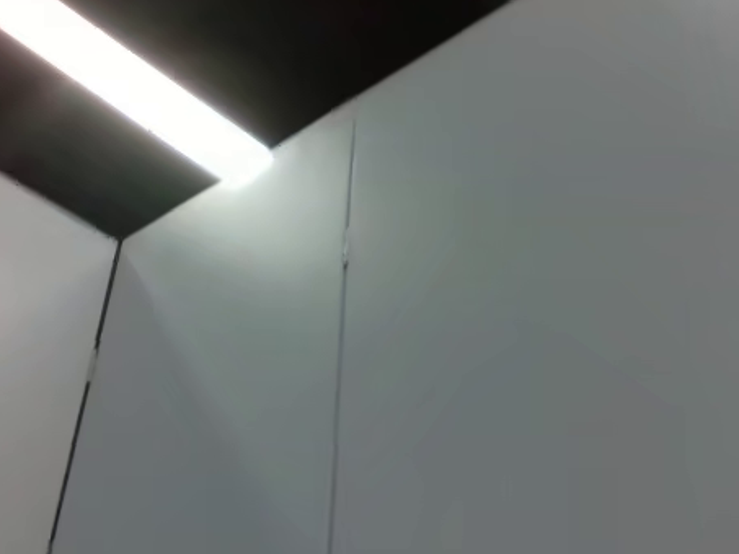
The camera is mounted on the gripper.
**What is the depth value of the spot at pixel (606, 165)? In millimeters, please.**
~683 mm

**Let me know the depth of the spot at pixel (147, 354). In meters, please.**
~1.036 m

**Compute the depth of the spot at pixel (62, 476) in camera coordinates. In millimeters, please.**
~1036 mm

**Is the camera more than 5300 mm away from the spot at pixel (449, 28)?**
no

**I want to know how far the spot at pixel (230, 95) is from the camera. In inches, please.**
~101.7 in

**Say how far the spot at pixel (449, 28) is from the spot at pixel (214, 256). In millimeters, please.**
~1507 mm

